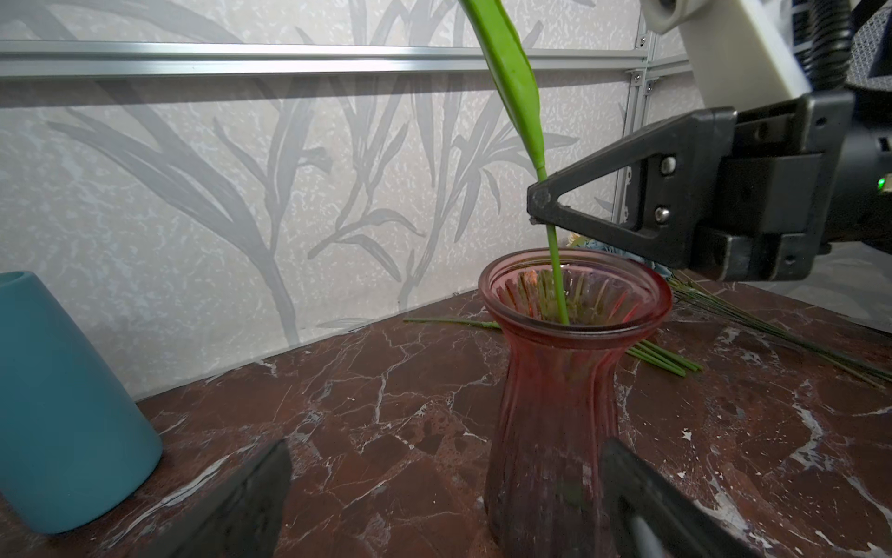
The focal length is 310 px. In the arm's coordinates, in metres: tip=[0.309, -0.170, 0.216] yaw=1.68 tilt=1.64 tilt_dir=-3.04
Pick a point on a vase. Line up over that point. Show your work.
Vase: pixel (546, 518)
Going straight down, the gripper lands: below the image
Gap right in the image ~ 0.055 m
Gap up in the image ~ 0.062 m
Image right, in the arm's axes = (cos(yaw), sin(yaw)) = (cos(1.68), sin(1.68)) = (-0.109, 0.994)
Image up, in the arm's axes = (-sin(yaw), cos(yaw)) = (-0.994, -0.109)
Move = gap right * image right + gap up * image up = 0.055 * (-0.109, 0.994) + 0.062 * (-0.994, -0.109) = (-0.068, 0.048) m
Target = tip + move = (0.309, -0.170) + (-0.068, 0.048) = (0.241, -0.122) m
Length of the move = sqrt((-0.068)**2 + 0.048**2) = 0.083 m
Lined up before moving (within 0.02 m)? 0.083 >= 0.02, so no
